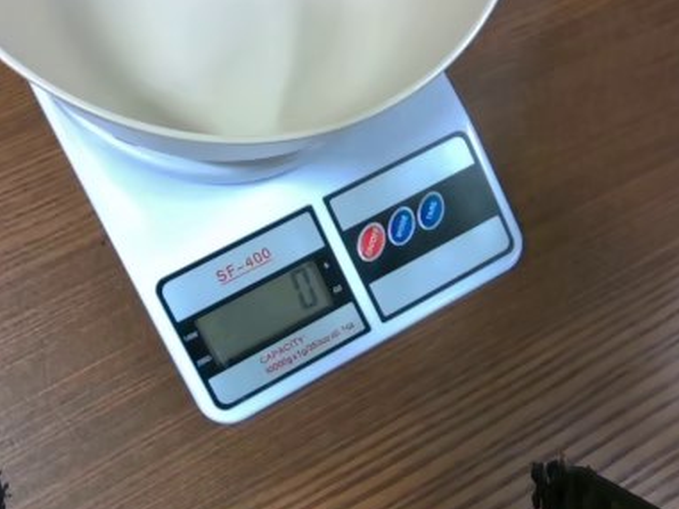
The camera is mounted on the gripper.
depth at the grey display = 23 cm
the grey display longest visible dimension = 5 cm
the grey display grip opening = 2 cm
